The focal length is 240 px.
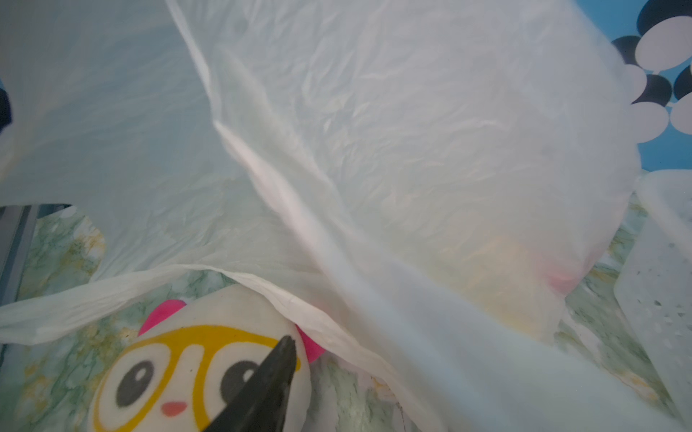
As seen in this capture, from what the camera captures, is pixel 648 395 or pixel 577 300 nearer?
pixel 648 395

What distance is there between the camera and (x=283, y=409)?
8.1cm

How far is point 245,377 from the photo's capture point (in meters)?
0.135

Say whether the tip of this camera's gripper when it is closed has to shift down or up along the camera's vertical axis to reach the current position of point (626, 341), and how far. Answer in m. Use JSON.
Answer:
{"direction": "down", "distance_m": 0.055}

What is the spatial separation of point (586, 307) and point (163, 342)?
1.091 feet

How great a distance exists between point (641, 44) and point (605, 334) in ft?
1.207

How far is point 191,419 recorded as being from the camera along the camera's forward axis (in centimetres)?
11.9

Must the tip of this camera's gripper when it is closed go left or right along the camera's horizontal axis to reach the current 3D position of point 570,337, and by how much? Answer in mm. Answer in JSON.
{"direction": "right", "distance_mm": 178}

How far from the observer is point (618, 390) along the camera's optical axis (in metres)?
0.182

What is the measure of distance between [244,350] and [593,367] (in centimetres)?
26.1

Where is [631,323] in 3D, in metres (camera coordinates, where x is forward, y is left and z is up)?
(0.208, -0.231, -0.093)

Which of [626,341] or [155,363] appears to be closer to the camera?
[155,363]

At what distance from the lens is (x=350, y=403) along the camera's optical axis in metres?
0.184

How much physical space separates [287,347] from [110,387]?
5.26 inches

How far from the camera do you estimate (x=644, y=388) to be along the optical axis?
0.182 metres

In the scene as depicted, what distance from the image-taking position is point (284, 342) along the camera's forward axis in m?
0.083

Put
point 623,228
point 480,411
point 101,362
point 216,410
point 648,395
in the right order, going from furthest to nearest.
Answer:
point 623,228 → point 101,362 → point 648,395 → point 216,410 → point 480,411

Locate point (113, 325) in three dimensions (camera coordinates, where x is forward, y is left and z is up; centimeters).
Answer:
(22.8, 23.8, -10.3)

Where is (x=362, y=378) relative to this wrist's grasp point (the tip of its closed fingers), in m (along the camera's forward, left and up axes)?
(0.100, 0.001, -0.077)

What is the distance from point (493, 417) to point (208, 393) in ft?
0.454

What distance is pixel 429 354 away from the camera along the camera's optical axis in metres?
0.134

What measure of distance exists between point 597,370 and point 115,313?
0.429 meters

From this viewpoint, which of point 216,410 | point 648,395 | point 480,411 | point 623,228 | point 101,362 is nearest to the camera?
point 480,411

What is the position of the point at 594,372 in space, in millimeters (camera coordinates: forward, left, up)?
(190, -181, -121)

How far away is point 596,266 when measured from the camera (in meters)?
0.248

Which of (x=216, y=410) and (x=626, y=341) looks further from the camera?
(x=626, y=341)

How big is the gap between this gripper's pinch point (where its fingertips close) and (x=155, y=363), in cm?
12.6
